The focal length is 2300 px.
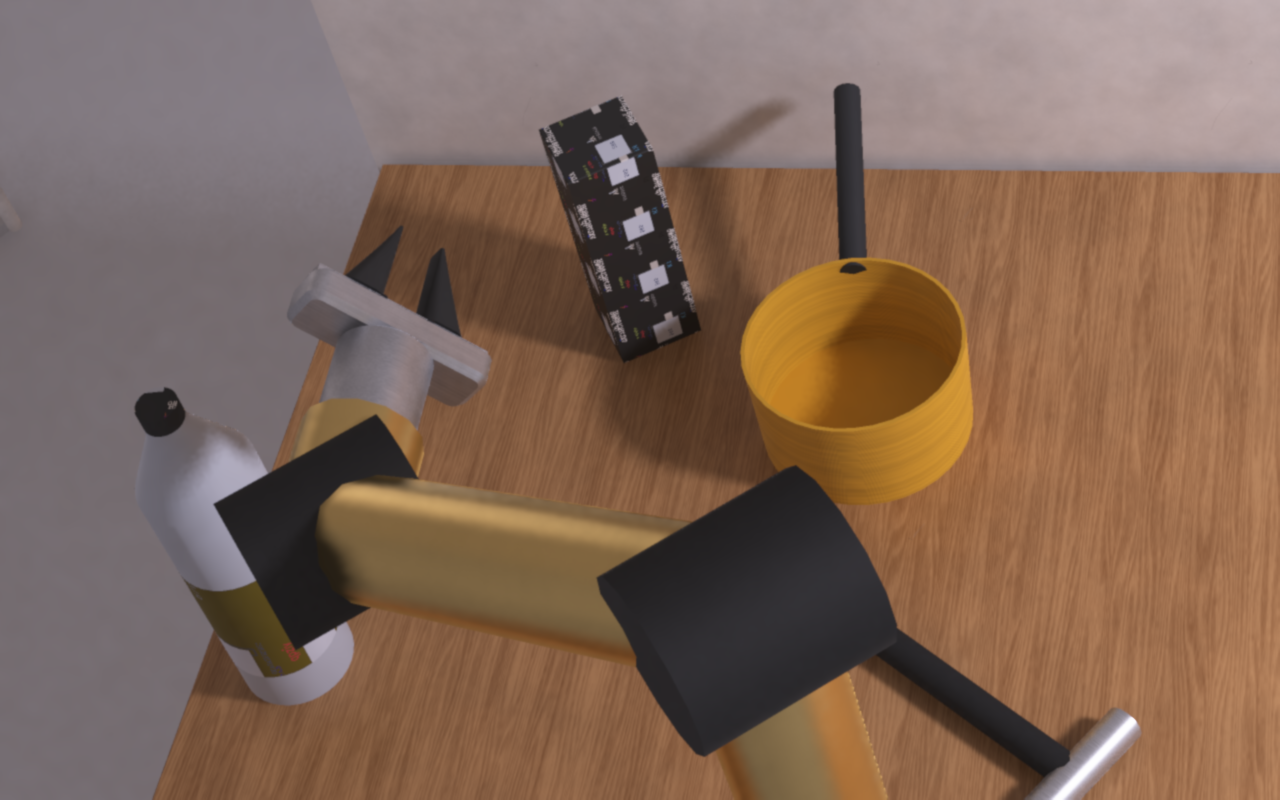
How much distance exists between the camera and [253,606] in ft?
5.375

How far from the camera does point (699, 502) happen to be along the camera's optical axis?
178.3cm

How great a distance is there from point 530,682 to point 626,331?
31.3 centimetres

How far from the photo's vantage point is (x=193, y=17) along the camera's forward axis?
12.089ft

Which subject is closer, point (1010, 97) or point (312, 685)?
point (312, 685)

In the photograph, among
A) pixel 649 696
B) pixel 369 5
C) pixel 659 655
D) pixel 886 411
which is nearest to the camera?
pixel 659 655

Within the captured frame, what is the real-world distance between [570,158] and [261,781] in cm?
51.8

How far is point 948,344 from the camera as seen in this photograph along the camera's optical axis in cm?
179.2

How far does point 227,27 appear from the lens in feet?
11.982

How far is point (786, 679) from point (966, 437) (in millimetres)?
732

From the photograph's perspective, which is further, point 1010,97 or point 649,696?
point 1010,97

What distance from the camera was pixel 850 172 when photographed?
1.820 metres

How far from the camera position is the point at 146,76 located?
3.615m

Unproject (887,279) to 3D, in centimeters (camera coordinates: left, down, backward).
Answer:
(-19.2, -9.4, -178.8)

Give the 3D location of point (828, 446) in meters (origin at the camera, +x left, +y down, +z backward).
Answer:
(-0.139, 0.034, -1.698)

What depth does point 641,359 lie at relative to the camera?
6.188ft

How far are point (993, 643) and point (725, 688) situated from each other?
2.113 ft

